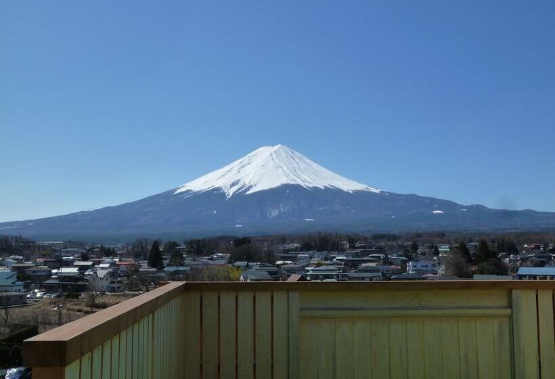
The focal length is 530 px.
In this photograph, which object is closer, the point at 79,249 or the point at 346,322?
the point at 346,322

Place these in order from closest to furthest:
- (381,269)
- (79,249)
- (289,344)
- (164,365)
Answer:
(164,365)
(289,344)
(381,269)
(79,249)

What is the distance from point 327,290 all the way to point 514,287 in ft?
4.43

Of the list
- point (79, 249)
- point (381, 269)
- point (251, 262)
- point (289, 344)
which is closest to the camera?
point (289, 344)

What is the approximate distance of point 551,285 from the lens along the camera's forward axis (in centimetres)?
389

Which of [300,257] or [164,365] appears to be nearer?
[164,365]

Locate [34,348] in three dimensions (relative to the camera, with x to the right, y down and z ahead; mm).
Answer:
(-673, 441, 1477)

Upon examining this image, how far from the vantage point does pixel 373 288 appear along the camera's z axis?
384 centimetres

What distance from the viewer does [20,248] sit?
55031 mm

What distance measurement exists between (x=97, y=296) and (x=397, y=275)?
15.9 m

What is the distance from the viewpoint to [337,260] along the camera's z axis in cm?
4025

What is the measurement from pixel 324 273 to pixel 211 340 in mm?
23825

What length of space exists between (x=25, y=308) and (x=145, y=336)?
25.2 meters

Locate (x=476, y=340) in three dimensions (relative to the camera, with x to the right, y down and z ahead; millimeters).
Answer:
(1430, 1081, 3830)

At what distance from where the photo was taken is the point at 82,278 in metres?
34.8

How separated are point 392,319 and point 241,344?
109 cm

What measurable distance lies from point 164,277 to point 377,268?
12.3 m

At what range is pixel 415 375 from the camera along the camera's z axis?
3.78 m

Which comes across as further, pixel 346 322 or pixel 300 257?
pixel 300 257

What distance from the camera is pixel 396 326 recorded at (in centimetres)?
382

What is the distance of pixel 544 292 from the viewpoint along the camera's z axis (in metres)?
3.88

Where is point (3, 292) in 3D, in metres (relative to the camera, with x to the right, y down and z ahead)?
(-13.56, 5.08, 26.44)

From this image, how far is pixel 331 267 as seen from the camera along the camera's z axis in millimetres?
32156
